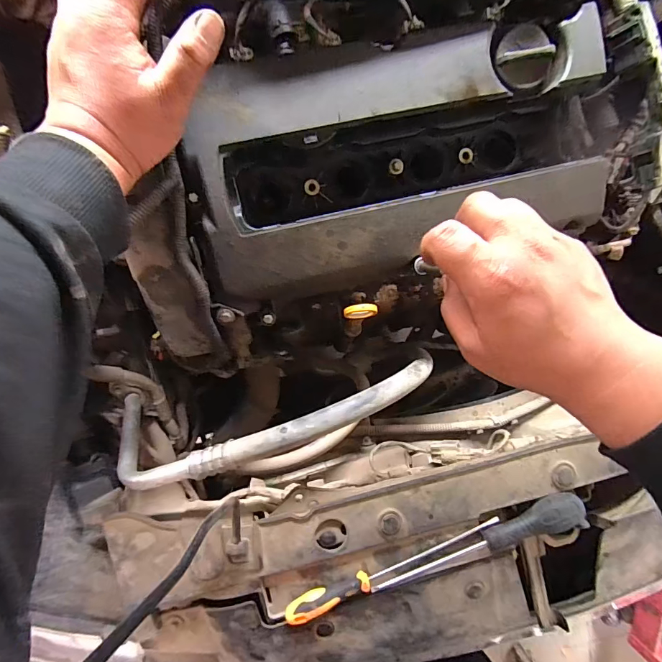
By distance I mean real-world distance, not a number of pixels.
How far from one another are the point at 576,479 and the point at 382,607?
9.50 inches

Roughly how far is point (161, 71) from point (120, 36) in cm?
2.9

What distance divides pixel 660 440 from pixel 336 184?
0.35m

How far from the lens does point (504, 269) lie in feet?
0.80

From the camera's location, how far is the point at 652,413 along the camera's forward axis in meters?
0.23

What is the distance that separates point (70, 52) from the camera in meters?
0.27

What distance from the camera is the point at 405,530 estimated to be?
40.3 centimetres

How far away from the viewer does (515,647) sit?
1.25m

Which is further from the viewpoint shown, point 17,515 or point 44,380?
point 44,380

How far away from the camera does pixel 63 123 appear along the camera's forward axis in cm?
27.6

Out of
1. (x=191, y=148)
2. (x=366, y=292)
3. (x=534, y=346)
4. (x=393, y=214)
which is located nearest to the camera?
(x=534, y=346)

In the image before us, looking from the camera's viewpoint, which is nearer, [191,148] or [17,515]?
[17,515]

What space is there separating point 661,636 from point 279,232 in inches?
65.68

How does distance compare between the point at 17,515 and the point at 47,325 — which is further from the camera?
the point at 47,325

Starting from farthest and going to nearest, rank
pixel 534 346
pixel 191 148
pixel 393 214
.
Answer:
pixel 393 214 → pixel 191 148 → pixel 534 346

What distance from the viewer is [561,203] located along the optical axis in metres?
0.41

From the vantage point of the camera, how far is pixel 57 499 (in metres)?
0.40

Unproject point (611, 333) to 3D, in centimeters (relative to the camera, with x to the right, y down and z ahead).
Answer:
(16.8, 0.1, 24.3)

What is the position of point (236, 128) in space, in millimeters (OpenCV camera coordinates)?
(-79, -170, 349)

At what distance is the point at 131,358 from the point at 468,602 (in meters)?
0.53

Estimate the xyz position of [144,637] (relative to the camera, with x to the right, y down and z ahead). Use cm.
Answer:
(-18.1, 29.7, 39.1)

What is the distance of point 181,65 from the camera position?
0.925ft

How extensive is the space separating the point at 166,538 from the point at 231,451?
0.11 metres
